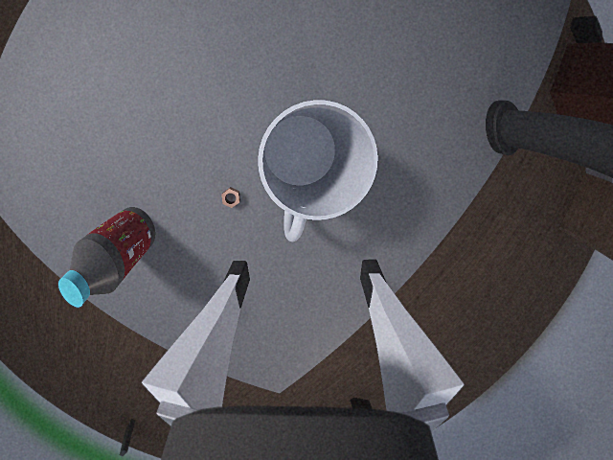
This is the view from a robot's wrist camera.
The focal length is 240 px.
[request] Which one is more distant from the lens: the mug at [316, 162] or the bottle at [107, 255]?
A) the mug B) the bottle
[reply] A
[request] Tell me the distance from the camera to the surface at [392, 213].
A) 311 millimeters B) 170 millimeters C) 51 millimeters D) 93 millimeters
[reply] A
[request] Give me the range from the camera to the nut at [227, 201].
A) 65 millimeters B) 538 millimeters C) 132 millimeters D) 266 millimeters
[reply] D
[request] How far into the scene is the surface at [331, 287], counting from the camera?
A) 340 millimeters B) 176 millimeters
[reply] A
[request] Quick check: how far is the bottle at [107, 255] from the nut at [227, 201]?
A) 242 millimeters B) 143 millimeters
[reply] B
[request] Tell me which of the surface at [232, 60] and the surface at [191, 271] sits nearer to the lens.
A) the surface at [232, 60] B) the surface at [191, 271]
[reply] A
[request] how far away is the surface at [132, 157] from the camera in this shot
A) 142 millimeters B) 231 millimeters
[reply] B
